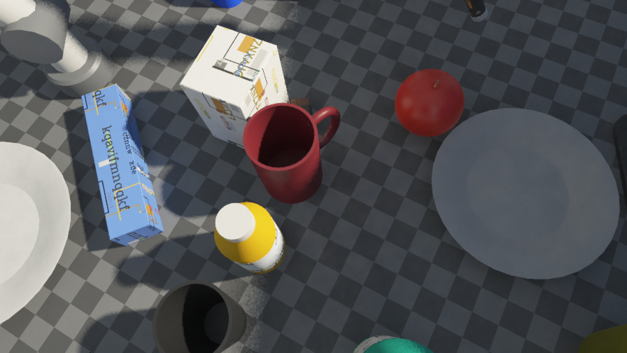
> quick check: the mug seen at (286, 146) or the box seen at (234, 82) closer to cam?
Should be the box.
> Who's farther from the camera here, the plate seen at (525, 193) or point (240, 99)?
The plate seen at (525, 193).
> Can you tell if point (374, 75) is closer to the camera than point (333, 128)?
nope
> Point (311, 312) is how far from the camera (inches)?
16.3 inches, roughly.
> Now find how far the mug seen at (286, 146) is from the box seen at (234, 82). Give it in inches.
I get 4.4 inches.
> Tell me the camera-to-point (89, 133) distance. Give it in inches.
Roughly 18.2 inches.
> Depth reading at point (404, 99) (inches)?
Its depth is about 17.0 inches.
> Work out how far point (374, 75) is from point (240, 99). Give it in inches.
roughly 8.0 inches
